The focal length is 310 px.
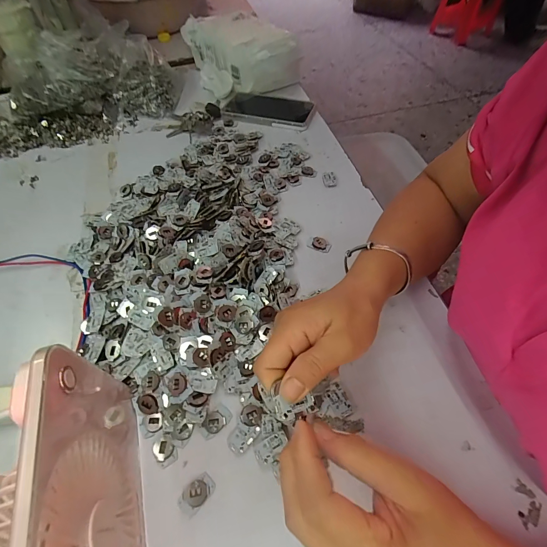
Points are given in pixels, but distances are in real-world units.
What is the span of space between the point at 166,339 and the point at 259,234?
0.550 ft

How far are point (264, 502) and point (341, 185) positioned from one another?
39.7cm

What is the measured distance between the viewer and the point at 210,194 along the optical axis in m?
0.446

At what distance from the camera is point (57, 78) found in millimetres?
573

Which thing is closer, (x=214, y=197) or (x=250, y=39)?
(x=214, y=197)

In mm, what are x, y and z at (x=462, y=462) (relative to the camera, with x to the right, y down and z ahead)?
(161, 161, 268)

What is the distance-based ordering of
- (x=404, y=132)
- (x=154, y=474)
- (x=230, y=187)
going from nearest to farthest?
(x=154, y=474), (x=230, y=187), (x=404, y=132)

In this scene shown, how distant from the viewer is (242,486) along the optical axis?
265 mm

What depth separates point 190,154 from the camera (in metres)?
0.504

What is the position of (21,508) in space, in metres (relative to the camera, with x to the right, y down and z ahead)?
(-0.126, 0.117, 0.157)

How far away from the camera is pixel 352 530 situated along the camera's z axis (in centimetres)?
15.8

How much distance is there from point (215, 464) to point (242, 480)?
27 mm

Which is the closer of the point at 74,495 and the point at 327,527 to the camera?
the point at 327,527

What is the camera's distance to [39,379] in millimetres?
195

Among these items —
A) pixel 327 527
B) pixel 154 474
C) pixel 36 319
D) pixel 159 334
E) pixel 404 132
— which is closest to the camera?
pixel 327 527

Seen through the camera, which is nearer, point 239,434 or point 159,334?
point 239,434

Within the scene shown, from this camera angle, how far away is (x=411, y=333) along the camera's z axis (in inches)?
13.15

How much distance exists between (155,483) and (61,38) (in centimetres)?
85.0

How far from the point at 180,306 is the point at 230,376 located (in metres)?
0.090

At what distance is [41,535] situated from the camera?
183 mm

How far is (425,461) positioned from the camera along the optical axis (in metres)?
0.270

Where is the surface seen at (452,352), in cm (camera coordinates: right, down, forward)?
(18.3, 8.1, 32.2)

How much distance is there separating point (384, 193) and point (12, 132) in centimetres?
78.7
